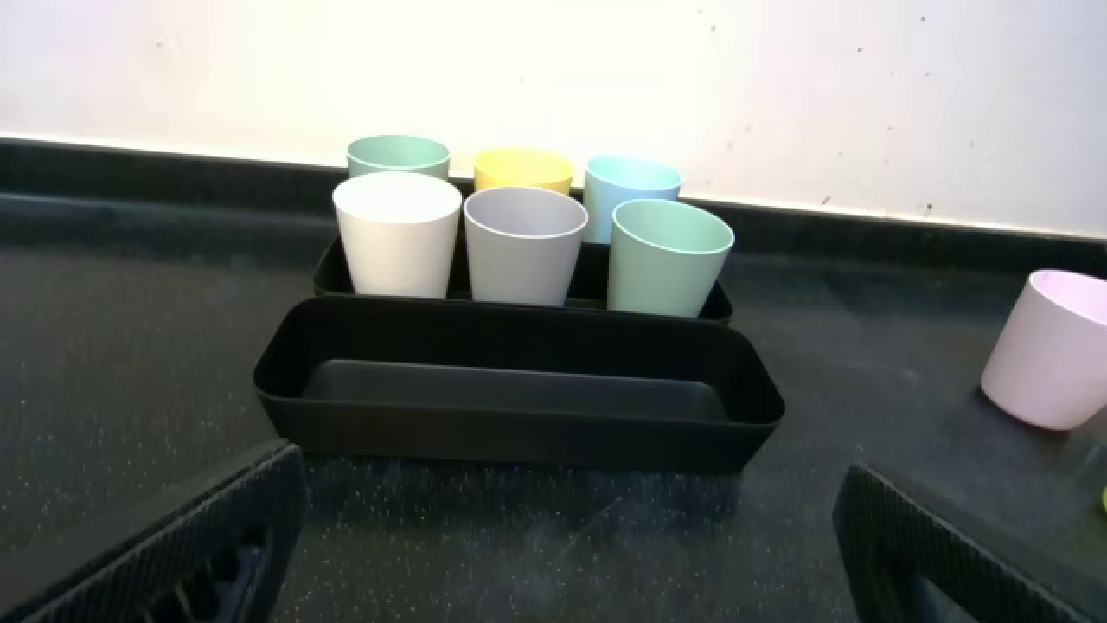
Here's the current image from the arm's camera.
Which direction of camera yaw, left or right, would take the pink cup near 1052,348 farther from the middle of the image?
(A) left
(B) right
A
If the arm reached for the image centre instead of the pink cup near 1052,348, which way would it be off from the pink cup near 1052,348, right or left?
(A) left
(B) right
A
